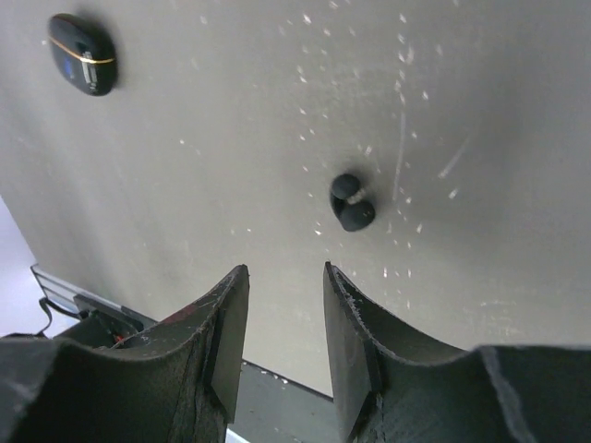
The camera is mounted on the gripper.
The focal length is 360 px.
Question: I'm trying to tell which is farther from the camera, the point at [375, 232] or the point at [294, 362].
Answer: The point at [294, 362]

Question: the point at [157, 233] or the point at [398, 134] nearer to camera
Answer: The point at [398, 134]

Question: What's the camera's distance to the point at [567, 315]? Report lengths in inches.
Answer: Approx. 5.4 inches

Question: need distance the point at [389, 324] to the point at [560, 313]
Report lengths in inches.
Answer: Approx. 3.8 inches

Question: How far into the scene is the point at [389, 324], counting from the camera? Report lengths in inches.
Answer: Approx. 3.4 inches

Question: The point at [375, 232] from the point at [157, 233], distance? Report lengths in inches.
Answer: Approx. 8.3 inches

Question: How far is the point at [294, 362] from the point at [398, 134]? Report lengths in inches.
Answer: Approx. 7.5 inches

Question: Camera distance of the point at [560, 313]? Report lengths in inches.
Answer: Approx. 5.4 inches

